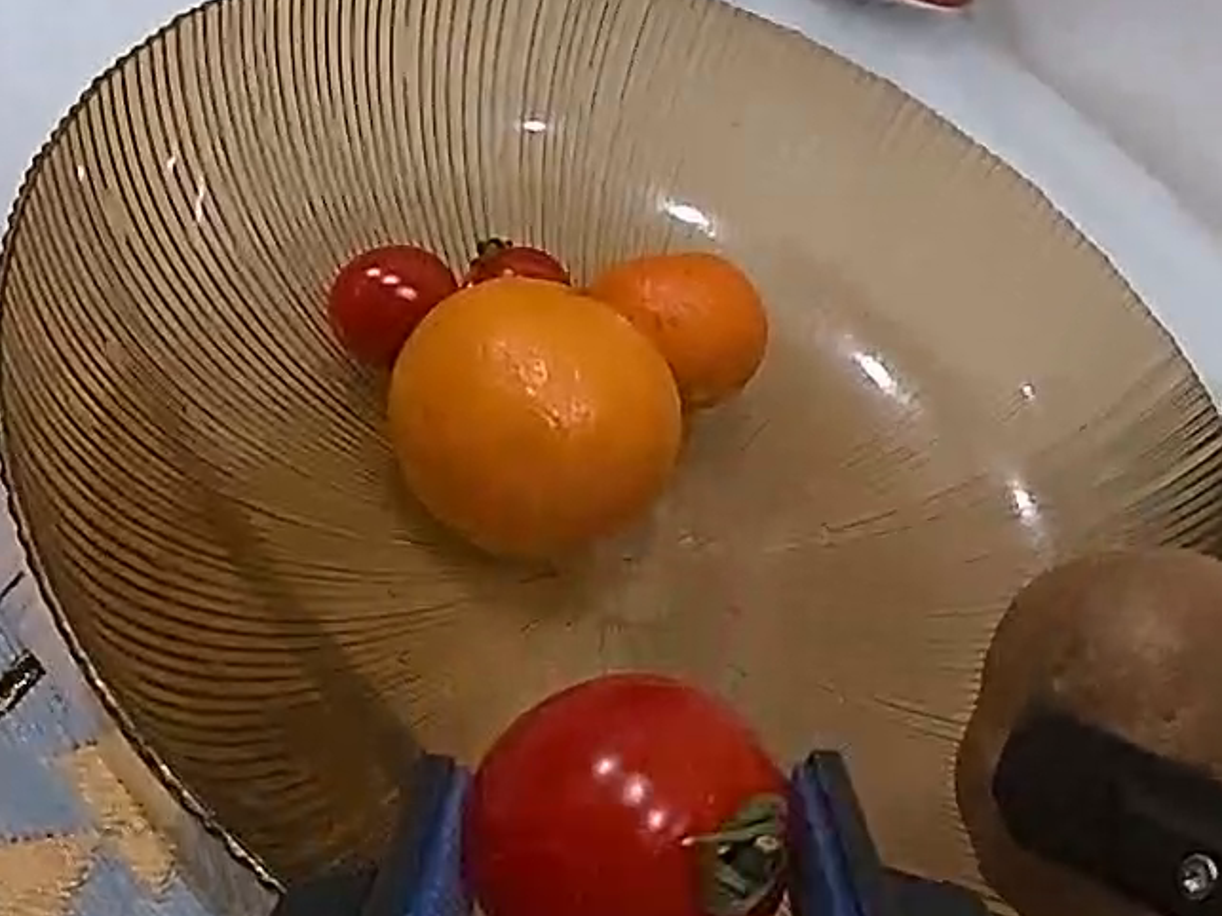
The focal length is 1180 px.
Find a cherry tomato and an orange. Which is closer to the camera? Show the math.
Cherry tomato: pixel (628, 823), depth ~ 10.7 cm
Orange: pixel (533, 411), depth ~ 21.9 cm
Depths: 10.7 < 21.9
Closer to the camera: cherry tomato
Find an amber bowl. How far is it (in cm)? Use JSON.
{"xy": [966, 411], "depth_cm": 30.7}
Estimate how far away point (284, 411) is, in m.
0.236
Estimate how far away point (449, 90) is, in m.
0.267
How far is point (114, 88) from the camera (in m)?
0.191
